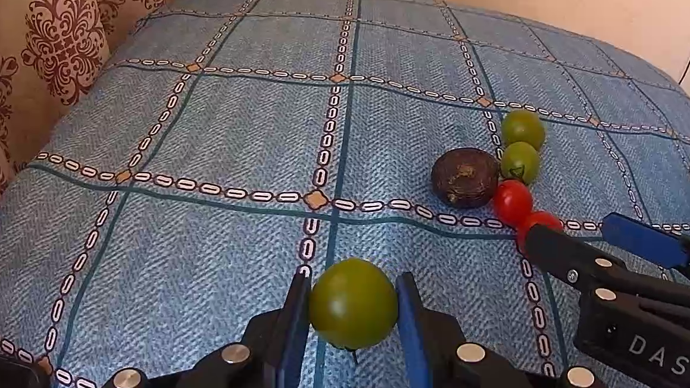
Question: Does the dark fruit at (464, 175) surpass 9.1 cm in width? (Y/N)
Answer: N.

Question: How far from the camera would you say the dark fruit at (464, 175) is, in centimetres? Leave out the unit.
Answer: 20.8

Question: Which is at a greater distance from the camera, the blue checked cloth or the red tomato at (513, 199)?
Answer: blue checked cloth

